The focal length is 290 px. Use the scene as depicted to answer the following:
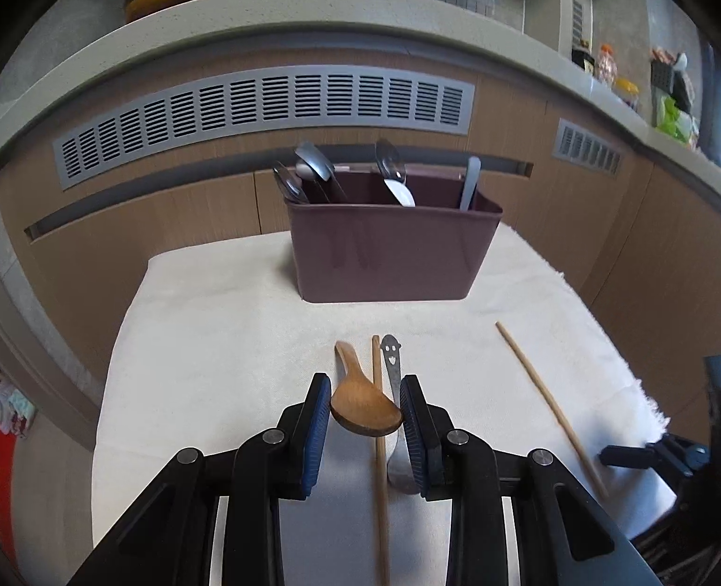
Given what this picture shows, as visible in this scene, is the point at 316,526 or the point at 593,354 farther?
the point at 593,354

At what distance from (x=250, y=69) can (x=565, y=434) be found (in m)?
0.474

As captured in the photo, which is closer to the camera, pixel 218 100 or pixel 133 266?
pixel 218 100

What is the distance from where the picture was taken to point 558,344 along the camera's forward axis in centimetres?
24.5

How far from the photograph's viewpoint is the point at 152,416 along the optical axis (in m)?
0.170

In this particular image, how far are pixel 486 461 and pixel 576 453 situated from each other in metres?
0.191

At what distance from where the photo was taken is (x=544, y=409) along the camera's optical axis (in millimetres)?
192

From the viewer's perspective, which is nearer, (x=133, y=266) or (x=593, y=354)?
(x=593, y=354)

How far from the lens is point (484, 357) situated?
0.772ft

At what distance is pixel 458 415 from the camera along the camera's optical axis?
194 mm

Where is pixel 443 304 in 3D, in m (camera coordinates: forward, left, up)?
(0.286, -0.084, -0.011)

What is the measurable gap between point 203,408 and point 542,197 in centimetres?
60.0

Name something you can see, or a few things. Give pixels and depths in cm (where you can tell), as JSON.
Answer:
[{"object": "maroon utensil caddy", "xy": [391, 251], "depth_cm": 23.9}, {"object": "wooden spoon", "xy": [363, 406]}, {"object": "face cutout", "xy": [392, 358], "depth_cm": 23.2}, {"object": "chopstick", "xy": [379, 457], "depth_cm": 16.8}]

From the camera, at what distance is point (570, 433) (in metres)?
0.172

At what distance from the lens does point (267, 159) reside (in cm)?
32.0

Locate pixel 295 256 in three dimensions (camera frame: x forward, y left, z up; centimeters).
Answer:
(24.3, 5.6, 3.2)

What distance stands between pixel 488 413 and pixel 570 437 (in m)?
0.083

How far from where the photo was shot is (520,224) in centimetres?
47.9
